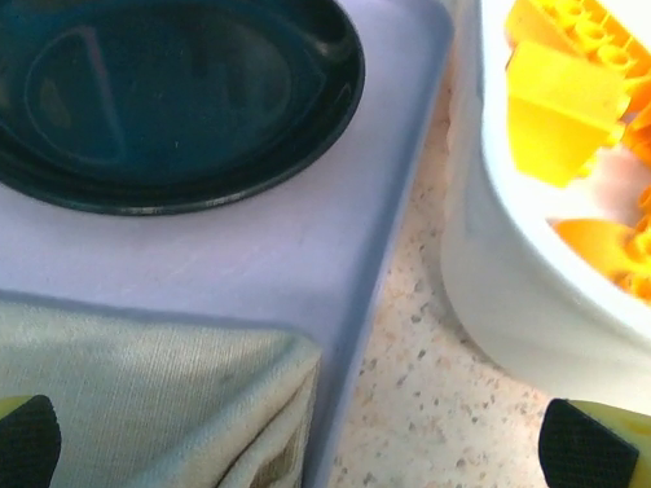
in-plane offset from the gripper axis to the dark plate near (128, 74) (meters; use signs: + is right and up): [-0.064, 0.043]
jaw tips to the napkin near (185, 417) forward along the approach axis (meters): 0.019
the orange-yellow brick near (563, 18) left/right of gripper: right
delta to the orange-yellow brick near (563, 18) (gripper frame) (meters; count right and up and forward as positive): [0.105, 0.061, 0.154]
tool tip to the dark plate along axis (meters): 0.126
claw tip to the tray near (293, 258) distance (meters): 0.073
